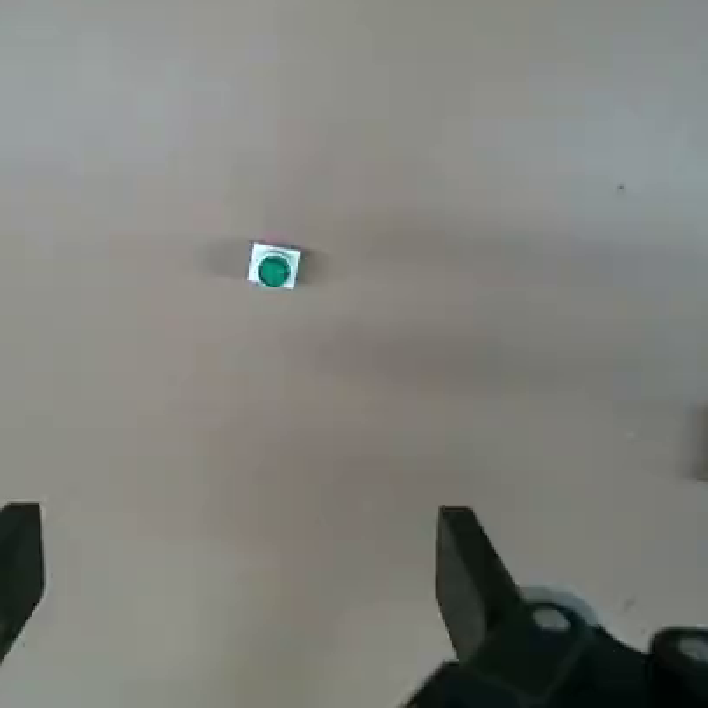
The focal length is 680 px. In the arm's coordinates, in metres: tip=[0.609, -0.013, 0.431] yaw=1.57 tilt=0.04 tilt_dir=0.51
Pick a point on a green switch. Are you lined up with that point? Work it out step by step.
Green switch: pixel (272, 270)
Going straight down, the gripper lands at: (266, 287)
Offset right in the image ≈ 0.004 m
Offset up in the image ≈ 0.012 m
Image right, in the arm's axes = (cos(yaw), sin(yaw)) = (cos(1.57), sin(1.57)) = (0.001, 1.000)
Image up, in the arm's axes = (-sin(yaw), cos(yaw)) = (-1.000, 0.001)
Move = offset right × image right + offset up × image up = 0.004 × (0.001, 1.000) + 0.012 × (-1.000, 0.001) = (-0.012, 0.004) m
Target = tip + move = (0.609, -0.013) + (-0.012, 0.004) = (0.597, -0.009) m
Length of the move = √((-0.012)² + 0.004²) = 0.013 m
Lined up (within 0.02 m)? 0.013 < 0.02, so yes
